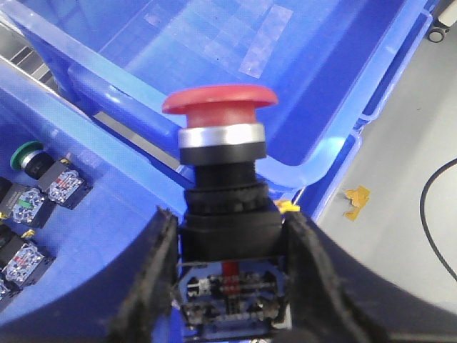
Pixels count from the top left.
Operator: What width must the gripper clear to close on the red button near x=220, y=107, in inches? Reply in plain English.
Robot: To grasp the red button near x=220, y=107, the gripper must open about 0.5 in.
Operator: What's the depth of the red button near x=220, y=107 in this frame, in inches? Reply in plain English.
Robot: The z-distance from the camera to the red button near x=220, y=107 is 4.2 in.
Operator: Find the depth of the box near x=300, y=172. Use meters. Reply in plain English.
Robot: Along the camera's viewing axis, the box near x=300, y=172 is 0.242 m out.
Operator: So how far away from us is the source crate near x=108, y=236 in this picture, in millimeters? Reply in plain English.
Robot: The range from the camera to the source crate near x=108, y=236 is 373 mm.
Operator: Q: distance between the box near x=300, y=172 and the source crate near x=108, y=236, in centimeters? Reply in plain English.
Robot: The estimated distance from the source crate near x=108, y=236 to the box near x=300, y=172 is 23.3 cm.
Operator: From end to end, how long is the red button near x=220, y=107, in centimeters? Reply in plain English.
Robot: The true length of the red button near x=220, y=107, not its pixel size, is 3.7 cm.
